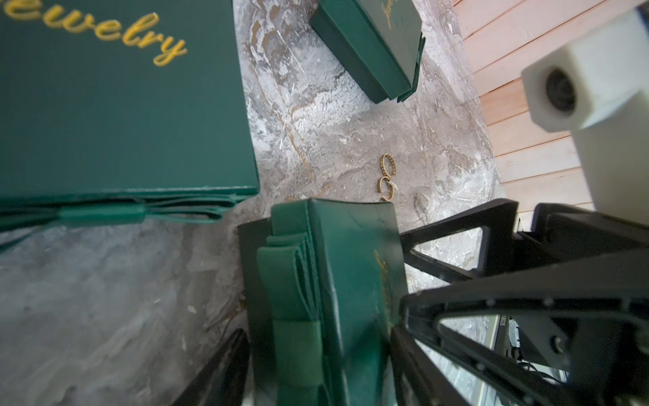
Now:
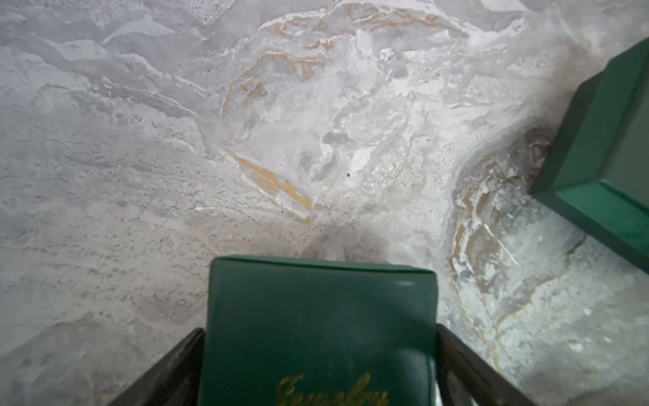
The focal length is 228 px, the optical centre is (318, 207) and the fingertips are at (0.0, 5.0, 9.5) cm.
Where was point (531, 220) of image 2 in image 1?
[311, 44]
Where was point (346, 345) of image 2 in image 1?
out of view
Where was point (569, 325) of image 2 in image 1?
[338, 125]
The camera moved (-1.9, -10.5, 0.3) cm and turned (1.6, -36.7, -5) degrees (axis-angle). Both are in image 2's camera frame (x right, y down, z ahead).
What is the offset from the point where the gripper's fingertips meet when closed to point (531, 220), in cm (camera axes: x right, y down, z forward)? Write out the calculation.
In image 1: (311, 44)
Lens distortion: small
Corrected for the turn = (311, 44) rotated by (-1.6, 36.7, 5) degrees = (495, 23)
Shift in y = 23 - 220 = -197 px
Pixels from centre = 23 - 207 = -184 px
Depth = (focal length · move down - pixels from centre · move ahead) / shift = (228 · (-10.5) - (-184) · 0.3) / (-197) = (-2394 - (-55.2)) / (-197) = -2338.8 / (-197) = 11.9 cm
Right of the camera = (x - centre x) · depth / focal length = (531 - 318) · 11.9 / 228 = 11.1 cm
Down from the camera = (y - centre y) · depth / focal length = (220 - 207) · 11.9 / 228 = 0.7 cm
From the fingertips = (right, down, depth) - fingertips = (11.1, 0.7, 11.9) - (0.0, 5.0, 9.5) = (11.1, -4.3, 2.4) cm
If I closed now, would that point be between the fingertips? no
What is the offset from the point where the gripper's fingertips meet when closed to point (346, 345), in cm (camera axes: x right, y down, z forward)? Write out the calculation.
In image 1: out of view, so can't triangulate
Depth ≈ 7.7 cm
Right of the camera ≈ 1.0 cm
Down from the camera ≈ 4.3 cm
From the fingertips = (right, down, depth) - fingertips = (1.0, 4.3, 7.7) - (0.0, 5.0, 9.5) = (1.0, -0.7, -1.8) cm
If I closed now, would that point be between the fingertips? maybe
